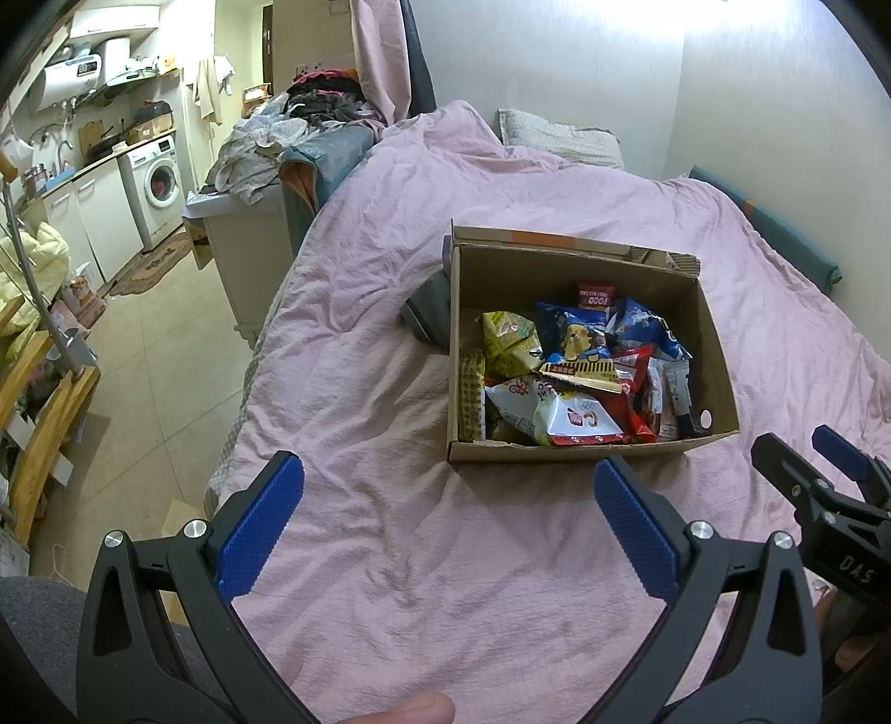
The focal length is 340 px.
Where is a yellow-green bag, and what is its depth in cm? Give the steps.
Pixel: (509, 340)
Endpoints: (484, 347), (540, 343)
Size in the image = sqrt((540 - 484)^2 + (347 - 343)^2) = 56 px
Actual size: about 5.2 cm
Depth = focal length * actual size / size in the image = 340 * 5.2 / 56 = 31.6 cm
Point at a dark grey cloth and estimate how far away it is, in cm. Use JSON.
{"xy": [429, 311], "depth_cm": 41.7}
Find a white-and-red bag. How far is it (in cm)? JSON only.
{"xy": [576, 424], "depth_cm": 24.9}
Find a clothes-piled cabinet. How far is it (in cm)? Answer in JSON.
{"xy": [245, 223], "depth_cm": 68.3}
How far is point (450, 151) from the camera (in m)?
0.868
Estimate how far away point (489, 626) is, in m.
0.196
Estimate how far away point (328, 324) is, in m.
0.429
